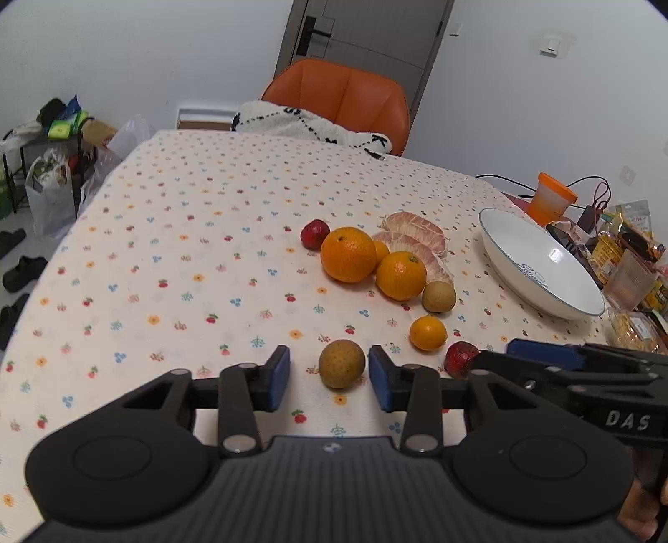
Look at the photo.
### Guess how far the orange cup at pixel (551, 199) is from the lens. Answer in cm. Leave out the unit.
51.2

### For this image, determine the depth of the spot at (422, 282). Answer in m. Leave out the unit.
0.231

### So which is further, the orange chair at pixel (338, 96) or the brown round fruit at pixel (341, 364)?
orange chair

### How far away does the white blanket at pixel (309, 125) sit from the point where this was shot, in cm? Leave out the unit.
82.3

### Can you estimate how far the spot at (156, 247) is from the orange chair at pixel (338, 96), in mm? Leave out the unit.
910

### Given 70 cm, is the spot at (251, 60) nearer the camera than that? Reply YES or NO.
NO

